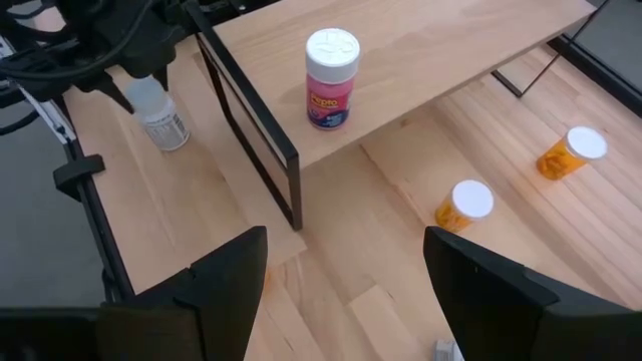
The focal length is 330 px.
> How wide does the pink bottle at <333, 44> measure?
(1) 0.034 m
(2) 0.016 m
1
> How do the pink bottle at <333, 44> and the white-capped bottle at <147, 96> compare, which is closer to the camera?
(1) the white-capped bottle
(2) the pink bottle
2
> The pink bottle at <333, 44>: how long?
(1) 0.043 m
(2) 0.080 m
2
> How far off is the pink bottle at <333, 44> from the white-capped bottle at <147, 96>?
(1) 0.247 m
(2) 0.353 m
1
